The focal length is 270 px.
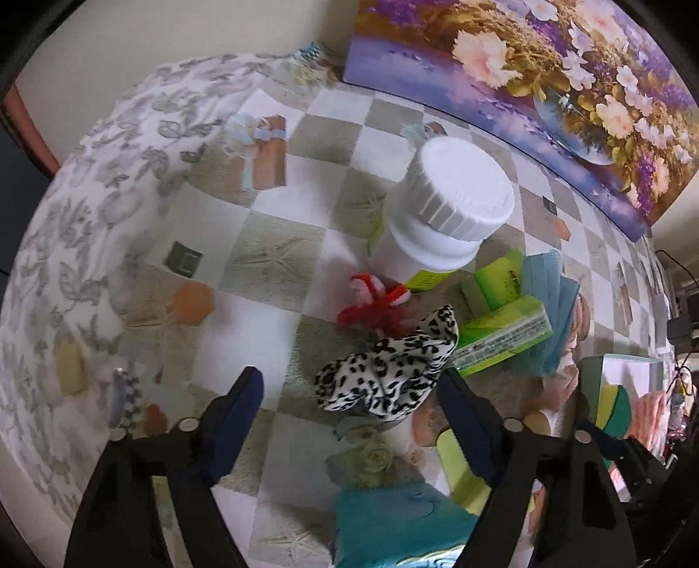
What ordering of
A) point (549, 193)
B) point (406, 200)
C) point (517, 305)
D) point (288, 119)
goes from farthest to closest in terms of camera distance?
point (549, 193) → point (288, 119) → point (517, 305) → point (406, 200)

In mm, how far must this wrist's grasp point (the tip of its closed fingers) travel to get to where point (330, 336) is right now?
49

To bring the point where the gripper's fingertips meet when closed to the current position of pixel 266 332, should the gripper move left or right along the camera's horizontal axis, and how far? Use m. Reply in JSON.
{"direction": "left", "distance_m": 0.054}

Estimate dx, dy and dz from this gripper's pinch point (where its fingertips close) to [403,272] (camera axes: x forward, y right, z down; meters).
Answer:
(0.019, 0.031, -0.050)

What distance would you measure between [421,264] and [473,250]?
2.9cm

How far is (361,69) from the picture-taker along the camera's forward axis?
233 millimetres

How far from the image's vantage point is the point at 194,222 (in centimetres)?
17.0

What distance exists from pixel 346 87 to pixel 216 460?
0.363 meters

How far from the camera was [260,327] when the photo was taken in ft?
0.559

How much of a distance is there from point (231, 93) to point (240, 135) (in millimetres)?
123

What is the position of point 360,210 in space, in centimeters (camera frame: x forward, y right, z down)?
(20.4, 1.0, -7.1)

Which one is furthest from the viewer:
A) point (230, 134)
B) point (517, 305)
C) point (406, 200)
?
point (230, 134)

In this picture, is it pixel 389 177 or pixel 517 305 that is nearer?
pixel 517 305

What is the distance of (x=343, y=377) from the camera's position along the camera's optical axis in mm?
128

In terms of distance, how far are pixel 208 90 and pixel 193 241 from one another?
0.247 m

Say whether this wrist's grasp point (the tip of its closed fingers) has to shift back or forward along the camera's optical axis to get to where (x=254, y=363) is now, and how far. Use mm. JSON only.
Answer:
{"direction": "forward", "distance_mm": 33}

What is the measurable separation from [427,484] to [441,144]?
0.207 m

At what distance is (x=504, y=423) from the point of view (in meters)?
0.071

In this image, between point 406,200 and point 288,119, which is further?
point 288,119

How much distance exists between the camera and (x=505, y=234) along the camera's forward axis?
22.0cm

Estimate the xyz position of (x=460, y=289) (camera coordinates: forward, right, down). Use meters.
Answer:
(0.198, 0.088, -0.008)

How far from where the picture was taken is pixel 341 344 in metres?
0.176

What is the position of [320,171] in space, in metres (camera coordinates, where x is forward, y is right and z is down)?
(0.209, -0.024, -0.109)

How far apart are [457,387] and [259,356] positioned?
0.123 meters

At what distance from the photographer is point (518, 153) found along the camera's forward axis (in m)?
0.263

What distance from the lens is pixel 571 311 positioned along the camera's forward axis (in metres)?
0.144
